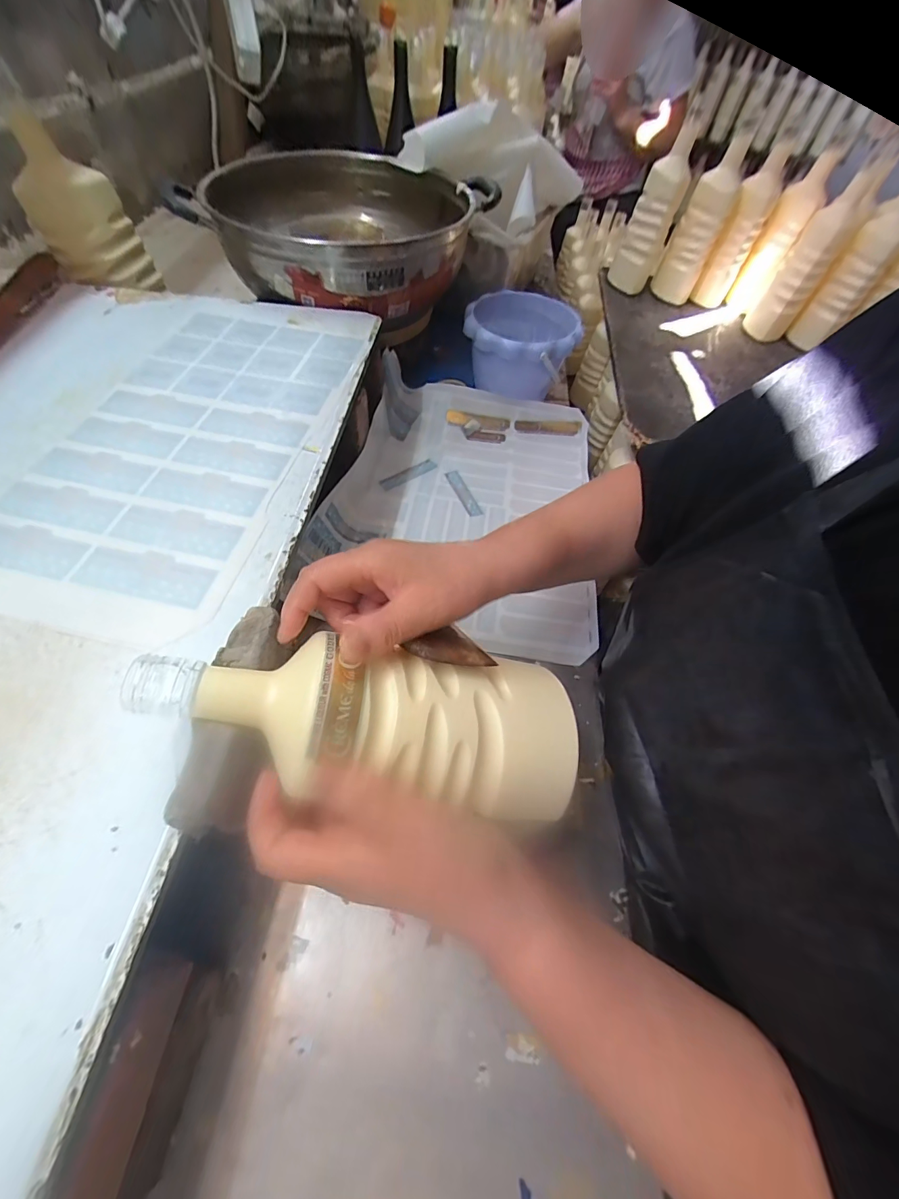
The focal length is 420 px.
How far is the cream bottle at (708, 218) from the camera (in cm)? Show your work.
Endpoints: (748, 130), (662, 301)
Physical size ≈ 37.8 cm
Size in the image = √((748 - 662)² + (301 - 130)²) = 191 px
Distance from the camera = focal length · physical size / size in the image = 420 · 37.8 / 191 = 83.1 cm
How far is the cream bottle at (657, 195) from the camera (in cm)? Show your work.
Endpoints: (696, 122), (621, 292)
Physical size ≈ 37.3 cm
Size in the image = √((696 - 621)² + (292 - 122)²) = 186 px
Distance from the camera = focal length · physical size / size in the image = 420 · 37.3 / 186 = 84.2 cm
